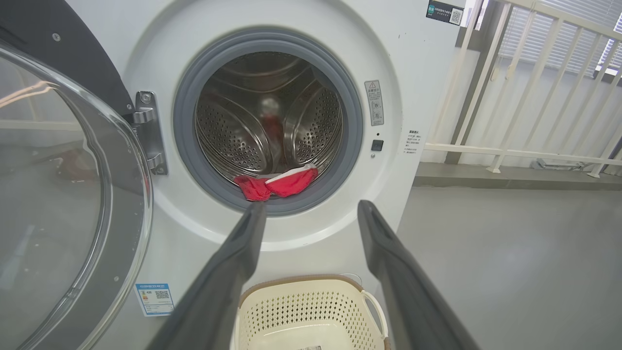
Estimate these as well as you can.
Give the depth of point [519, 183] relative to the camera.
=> 1521 mm
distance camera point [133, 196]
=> 265 mm
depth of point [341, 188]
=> 500 mm
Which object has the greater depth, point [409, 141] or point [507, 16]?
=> Point [507, 16]
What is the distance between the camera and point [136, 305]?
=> 526 mm
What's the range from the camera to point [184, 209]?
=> 454 mm
